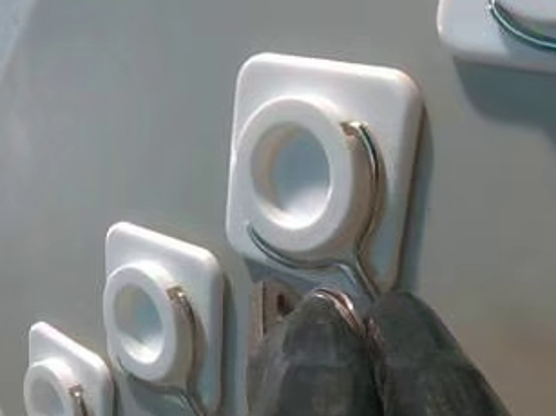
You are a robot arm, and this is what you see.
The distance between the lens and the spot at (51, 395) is 21.1 cm.
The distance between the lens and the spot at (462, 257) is 12.1 cm.
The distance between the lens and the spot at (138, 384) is 19.0 cm.
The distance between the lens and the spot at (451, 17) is 11.4 cm.
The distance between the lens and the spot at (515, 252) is 11.4 cm.
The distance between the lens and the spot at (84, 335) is 20.5 cm.
